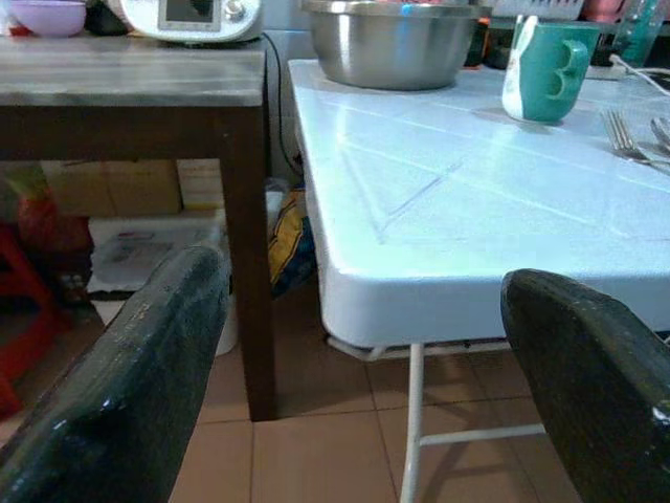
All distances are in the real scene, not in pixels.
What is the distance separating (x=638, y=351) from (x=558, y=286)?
2.2 centimetres

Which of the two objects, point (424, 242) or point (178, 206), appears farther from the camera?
point (178, 206)

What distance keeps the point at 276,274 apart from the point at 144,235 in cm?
35.5

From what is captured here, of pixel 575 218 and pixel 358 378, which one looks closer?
pixel 575 218

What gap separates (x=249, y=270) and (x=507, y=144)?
1.580 ft

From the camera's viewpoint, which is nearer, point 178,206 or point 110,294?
point 110,294

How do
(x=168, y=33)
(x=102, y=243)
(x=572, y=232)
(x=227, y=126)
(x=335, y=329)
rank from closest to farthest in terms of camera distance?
(x=335, y=329), (x=572, y=232), (x=227, y=126), (x=168, y=33), (x=102, y=243)

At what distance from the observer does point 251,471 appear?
887 mm

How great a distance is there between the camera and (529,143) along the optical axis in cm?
40.4

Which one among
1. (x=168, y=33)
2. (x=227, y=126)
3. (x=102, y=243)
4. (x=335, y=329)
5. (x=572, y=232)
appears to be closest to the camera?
(x=335, y=329)

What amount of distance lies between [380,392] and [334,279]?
2.986 ft

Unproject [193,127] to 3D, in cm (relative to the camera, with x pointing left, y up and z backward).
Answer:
(19.6, 17.2, -57.7)

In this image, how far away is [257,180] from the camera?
64.2 cm

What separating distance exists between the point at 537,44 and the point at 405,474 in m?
0.720

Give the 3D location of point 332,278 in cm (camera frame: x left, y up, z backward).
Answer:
(0.3, -1.2, -21.5)

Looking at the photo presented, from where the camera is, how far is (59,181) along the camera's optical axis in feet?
3.447

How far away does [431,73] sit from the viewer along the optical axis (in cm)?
59.7

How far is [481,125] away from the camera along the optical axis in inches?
17.90

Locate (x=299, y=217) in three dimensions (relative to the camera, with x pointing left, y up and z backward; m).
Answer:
(0.084, 0.080, -0.940)

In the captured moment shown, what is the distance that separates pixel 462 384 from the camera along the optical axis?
1.085 meters

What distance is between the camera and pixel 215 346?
0.093 metres

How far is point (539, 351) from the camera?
8.5 cm

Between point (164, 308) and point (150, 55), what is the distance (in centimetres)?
84.5
